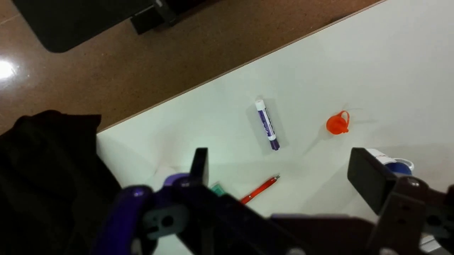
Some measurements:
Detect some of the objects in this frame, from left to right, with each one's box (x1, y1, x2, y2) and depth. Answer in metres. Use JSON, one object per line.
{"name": "black cloth", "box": [0, 111, 120, 255], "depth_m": 0.520}
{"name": "red pen", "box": [240, 175, 280, 204], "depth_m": 0.616}
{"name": "purple whiteboard marker", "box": [255, 100, 280, 151], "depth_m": 0.547}

